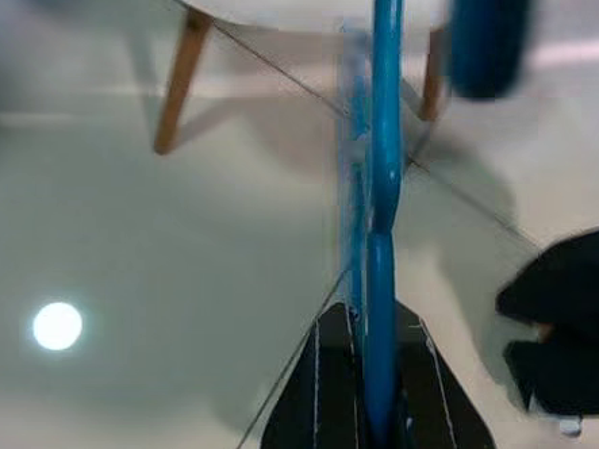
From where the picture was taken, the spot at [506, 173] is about 78.1 cm away.
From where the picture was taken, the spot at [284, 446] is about 6.9 cm away.
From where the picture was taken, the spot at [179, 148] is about 71.8 cm away.
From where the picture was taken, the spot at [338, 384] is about 7.5 cm away.
